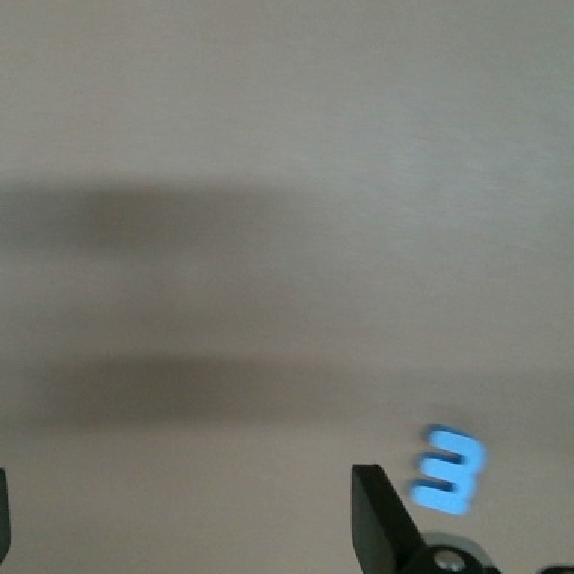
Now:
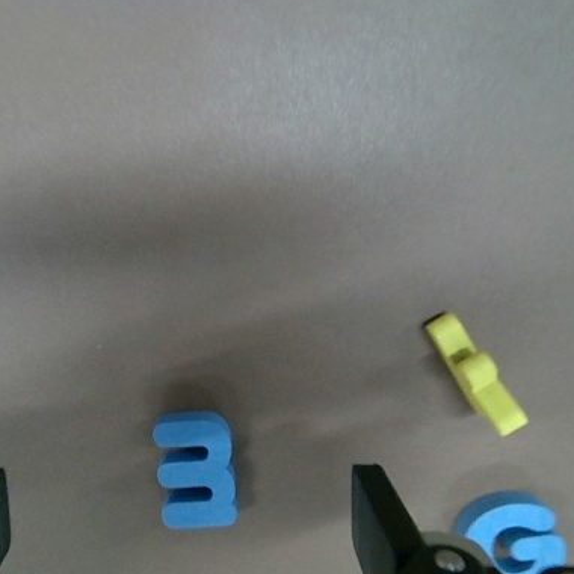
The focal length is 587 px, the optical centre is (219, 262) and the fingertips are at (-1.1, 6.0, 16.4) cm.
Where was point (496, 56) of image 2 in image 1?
out of view
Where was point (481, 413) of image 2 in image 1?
out of view
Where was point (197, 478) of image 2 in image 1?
[448, 475]
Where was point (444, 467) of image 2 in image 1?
out of view
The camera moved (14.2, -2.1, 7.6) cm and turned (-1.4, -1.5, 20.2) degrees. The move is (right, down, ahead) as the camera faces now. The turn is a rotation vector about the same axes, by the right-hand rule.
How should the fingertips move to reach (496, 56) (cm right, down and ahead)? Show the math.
Match in image 1: out of view, so can't triangulate
Estimated depth ≈ 16.4 cm
Right of the camera = (x − centre x) × depth / focal length = (496 − 219) × 16.4 / 587 = 7.7 cm
Down from the camera = (y − centre y) × depth / focal length = (56 − 262) × 16.4 / 587 = -5.8 cm
From the fingertips = (right, down, depth) − fingertips = (7.7, -5.8, 16.4) − (-1.1, 6.0, 16.4) = (8.8, -11.8, 0.0) cm
Between the fingers? no
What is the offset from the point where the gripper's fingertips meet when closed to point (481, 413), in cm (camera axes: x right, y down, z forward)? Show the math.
Match in image 1: out of view, so can't triangulate
Estimated depth ≈ 17.0 cm
Right of the camera = (x − centre x) × depth / focal length = (481 − 219) × 17.0 / 587 = 7.6 cm
Down from the camera = (y − centre y) × depth / focal length = (413 − 262) × 17.0 / 587 = 4.4 cm
From the fingertips = (right, down, depth) − fingertips = (7.6, 4.4, 17.0) − (-1.1, 6.0, 16.4) = (8.7, -1.6, 0.6) cm
Between the fingers? no
